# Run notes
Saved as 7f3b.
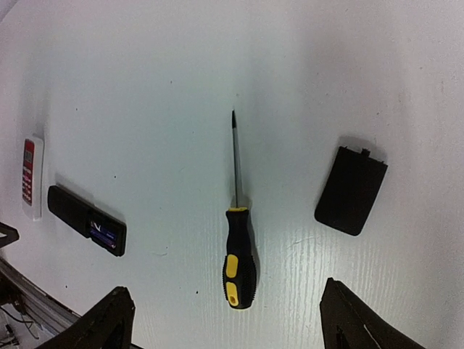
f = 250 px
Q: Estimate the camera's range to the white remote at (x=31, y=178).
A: Looks like 30.1 centimeters.
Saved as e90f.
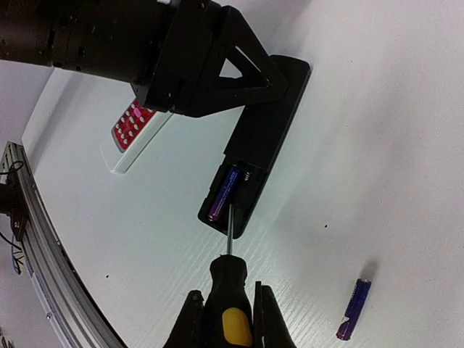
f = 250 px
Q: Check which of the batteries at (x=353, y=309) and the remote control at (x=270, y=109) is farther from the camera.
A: The remote control, by depth.
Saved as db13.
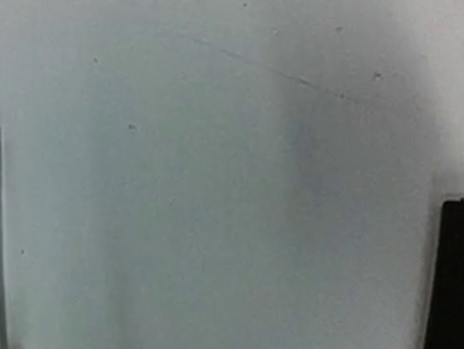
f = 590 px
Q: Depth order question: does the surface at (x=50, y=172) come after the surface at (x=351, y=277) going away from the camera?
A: yes
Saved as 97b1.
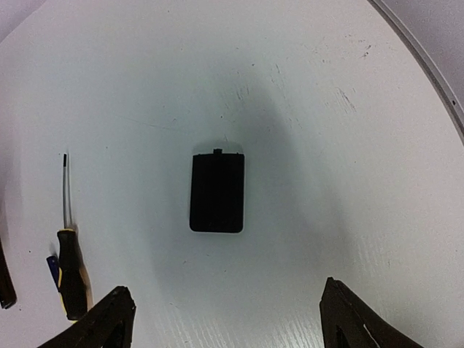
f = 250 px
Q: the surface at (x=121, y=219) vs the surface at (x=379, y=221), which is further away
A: The surface at (x=121, y=219) is farther.
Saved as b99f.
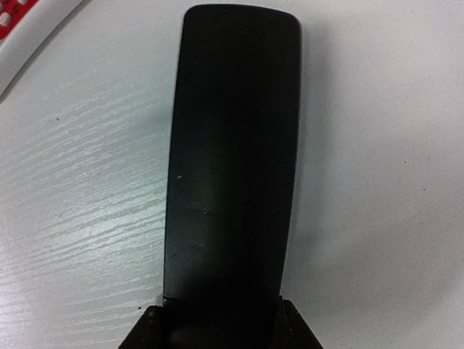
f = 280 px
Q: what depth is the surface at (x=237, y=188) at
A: 7.8 centimeters from the camera.
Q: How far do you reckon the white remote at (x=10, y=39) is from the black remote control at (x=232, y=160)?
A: 9.1 centimeters
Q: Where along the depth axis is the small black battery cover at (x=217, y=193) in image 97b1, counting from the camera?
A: Close to 17.8 centimeters.
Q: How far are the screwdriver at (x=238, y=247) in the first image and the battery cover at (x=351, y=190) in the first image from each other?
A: About 9.3 centimeters.
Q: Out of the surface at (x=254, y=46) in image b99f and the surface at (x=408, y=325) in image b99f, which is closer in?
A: The nearer one is the surface at (x=254, y=46) in image b99f.
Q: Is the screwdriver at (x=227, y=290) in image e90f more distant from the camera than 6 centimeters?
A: yes
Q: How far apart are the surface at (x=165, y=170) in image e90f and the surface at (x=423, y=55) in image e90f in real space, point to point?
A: Approximately 25.5 centimeters.
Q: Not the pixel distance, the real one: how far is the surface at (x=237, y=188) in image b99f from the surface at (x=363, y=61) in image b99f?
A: I get 6.9 centimeters.
